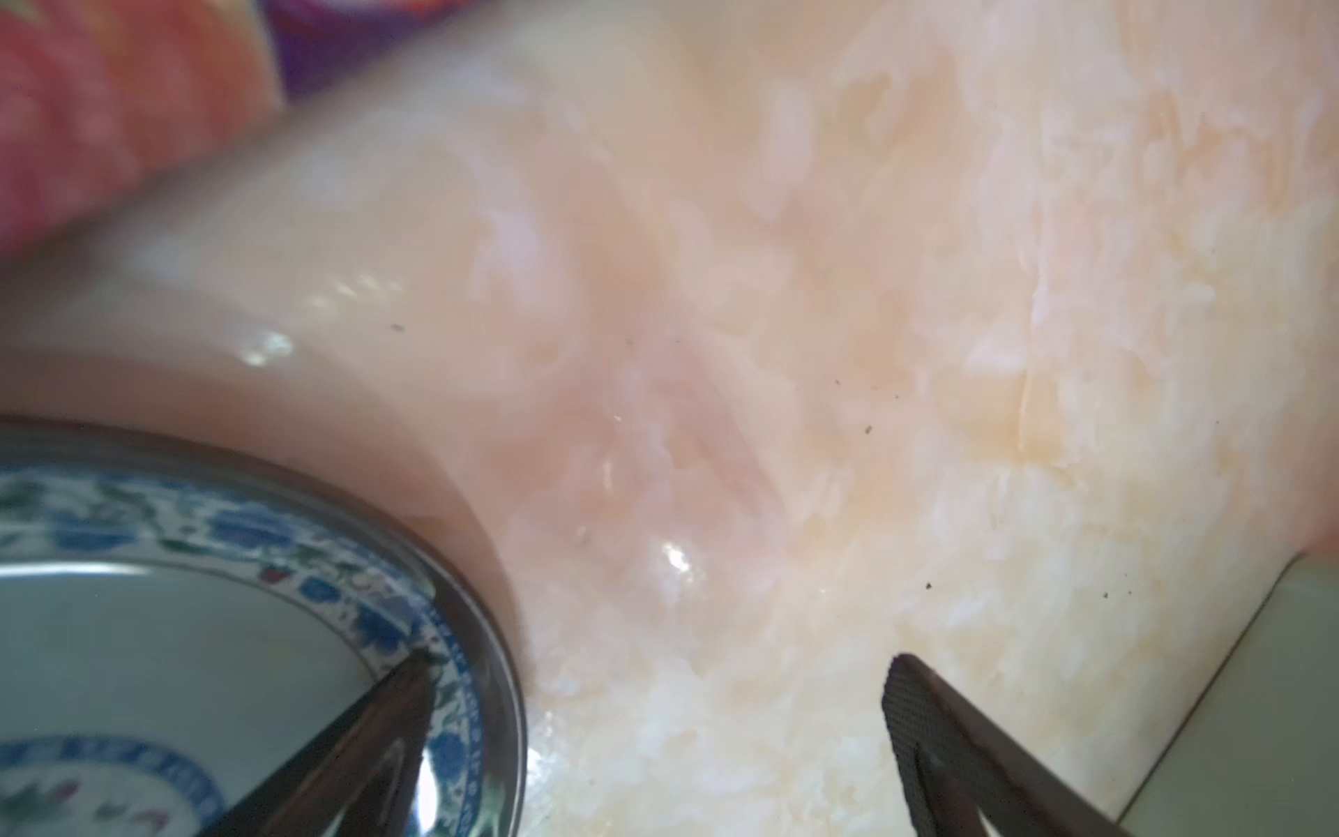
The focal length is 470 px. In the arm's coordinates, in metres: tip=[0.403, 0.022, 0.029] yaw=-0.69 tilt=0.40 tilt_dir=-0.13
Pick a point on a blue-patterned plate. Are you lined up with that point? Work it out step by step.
Blue-patterned plate: at (144, 637)
Where the gripper would land: (625, 611)
Error right in the picture ~ -0.083 m
Error up in the picture ~ 0.019 m, after correcting for the viewing angle (in raw pixels, the point is below the landing spot)
Picture right, in the arm's axes = (cos(yaw), sin(yaw)) = (cos(-0.69), sin(-0.69)) = (0.771, -0.637)
Picture up, in the arm's axes = (-sin(yaw), cos(yaw)) = (0.637, 0.771)
Move = error right * picture right + error up * picture up = -0.083 * (0.771, -0.637) + 0.019 * (0.637, 0.771) = (-0.052, 0.068) m
Goal = tip + move = (0.403, 0.022) + (-0.052, 0.068) = (0.351, 0.090) m
Length of the move = sqrt((-0.052)**2 + 0.068**2) = 0.086 m
Lined up (within 0.02 m)? 0.086 >= 0.02, so no
